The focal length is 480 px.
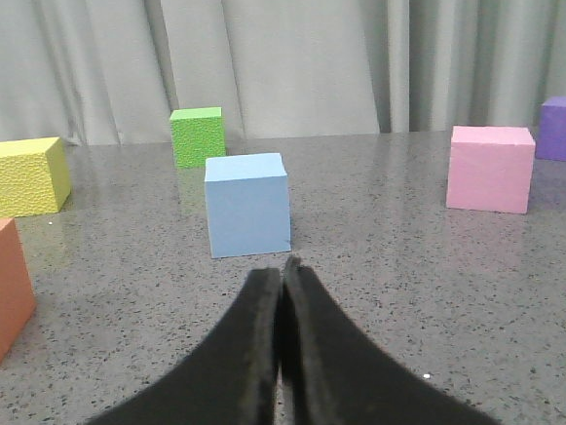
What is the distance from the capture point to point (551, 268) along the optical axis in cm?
31.9

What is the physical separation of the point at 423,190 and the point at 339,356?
40.9 cm

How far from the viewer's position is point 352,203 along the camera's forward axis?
444 mm

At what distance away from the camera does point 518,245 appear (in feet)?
1.151

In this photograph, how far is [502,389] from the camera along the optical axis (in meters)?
0.224

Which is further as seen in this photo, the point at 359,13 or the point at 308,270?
the point at 359,13

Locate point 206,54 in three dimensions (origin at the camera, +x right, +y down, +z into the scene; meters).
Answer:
(-0.104, -0.215, 0.639)

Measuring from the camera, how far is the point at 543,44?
0.665 metres

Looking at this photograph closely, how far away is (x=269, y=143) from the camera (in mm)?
662

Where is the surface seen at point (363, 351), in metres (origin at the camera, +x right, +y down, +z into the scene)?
(0.013, 0.022, 0.079)

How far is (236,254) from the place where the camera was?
1.165 ft

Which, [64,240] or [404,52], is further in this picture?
[404,52]

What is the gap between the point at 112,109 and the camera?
68.3 cm

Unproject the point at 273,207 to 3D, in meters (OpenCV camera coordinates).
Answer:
(-0.007, -0.004, 0.343)

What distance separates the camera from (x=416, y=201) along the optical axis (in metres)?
0.438

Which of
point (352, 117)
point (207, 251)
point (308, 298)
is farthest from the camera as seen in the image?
point (352, 117)

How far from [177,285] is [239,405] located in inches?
10.62

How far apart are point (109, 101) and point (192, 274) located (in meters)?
0.445

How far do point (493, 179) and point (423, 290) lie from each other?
0.149 metres

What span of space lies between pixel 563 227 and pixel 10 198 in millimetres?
474

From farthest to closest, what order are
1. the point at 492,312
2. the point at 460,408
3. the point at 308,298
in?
the point at 492,312 > the point at 308,298 > the point at 460,408

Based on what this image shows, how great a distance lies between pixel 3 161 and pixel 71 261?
141 mm

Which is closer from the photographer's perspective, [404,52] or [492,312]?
[492,312]
